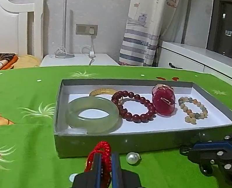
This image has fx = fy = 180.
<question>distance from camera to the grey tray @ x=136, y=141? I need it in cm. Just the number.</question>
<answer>19.7</answer>
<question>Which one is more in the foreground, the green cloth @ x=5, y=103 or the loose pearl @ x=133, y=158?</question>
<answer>loose pearl</answer>
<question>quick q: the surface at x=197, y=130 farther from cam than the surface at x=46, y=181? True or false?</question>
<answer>True.</answer>
